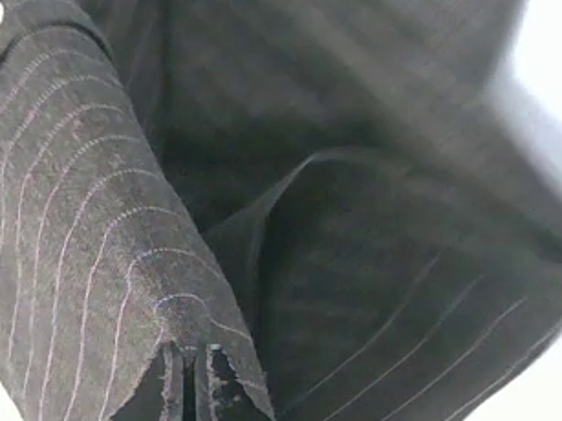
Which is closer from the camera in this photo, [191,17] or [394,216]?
[394,216]

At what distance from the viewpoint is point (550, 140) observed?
217 mm

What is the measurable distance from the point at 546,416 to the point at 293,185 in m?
0.112

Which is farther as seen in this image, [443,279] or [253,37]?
[253,37]

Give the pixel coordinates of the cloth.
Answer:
(83, 273)

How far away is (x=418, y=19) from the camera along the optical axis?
0.798 feet

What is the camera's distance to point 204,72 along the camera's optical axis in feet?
0.969

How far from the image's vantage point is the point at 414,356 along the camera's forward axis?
0.235 meters

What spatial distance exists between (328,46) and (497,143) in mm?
71

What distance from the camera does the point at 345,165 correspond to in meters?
0.254

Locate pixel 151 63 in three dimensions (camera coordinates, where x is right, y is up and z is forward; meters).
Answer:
(-0.057, 0.064, 0.314)

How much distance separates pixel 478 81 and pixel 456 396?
0.319 ft

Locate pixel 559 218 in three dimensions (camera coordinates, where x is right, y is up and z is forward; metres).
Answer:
(0.078, -0.003, 0.214)

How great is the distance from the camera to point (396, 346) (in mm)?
239

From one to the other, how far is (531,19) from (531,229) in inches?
2.40

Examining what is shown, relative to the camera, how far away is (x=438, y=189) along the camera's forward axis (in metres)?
0.236

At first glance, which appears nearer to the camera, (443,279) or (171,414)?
(171,414)

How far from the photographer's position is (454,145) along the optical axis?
0.234m
